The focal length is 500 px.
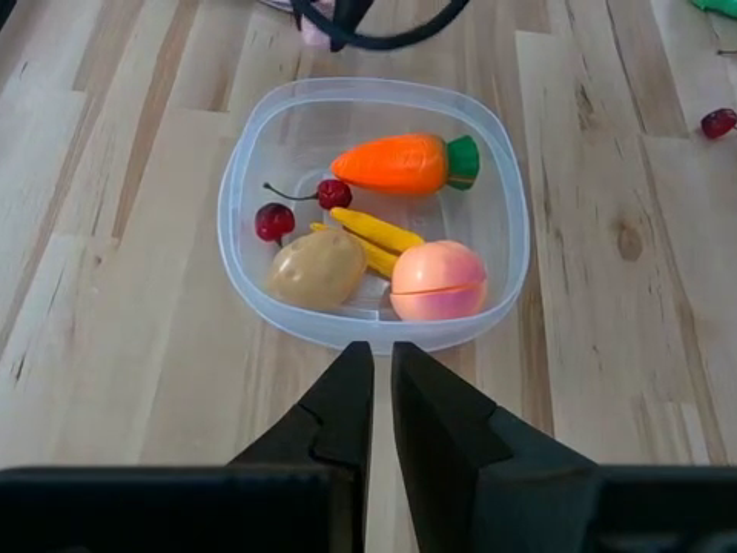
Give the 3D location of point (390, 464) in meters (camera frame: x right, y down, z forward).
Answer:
(0.012, 0.102, 0.268)

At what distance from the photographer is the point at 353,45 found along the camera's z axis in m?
0.403

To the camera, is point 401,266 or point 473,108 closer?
point 401,266

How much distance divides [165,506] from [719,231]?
0.429m

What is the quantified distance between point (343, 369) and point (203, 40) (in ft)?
1.267

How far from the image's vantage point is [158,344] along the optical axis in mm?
279

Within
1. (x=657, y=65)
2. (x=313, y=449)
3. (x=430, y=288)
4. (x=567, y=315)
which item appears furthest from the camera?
(x=657, y=65)

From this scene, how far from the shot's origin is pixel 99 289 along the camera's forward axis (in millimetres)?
289

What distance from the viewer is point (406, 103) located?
377 mm

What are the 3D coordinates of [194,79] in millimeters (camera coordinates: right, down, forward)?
(-133, -150, 372)

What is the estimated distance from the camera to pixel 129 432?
257mm

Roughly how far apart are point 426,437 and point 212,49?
0.393m

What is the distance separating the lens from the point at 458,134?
1.236 feet

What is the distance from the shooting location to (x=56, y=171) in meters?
0.321

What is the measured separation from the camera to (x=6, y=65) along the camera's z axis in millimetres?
357

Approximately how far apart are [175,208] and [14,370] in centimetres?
13.2

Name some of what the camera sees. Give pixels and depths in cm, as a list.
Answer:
- carrot (403,165): 30.7 cm
- tan potato (318,268): 27.2 cm
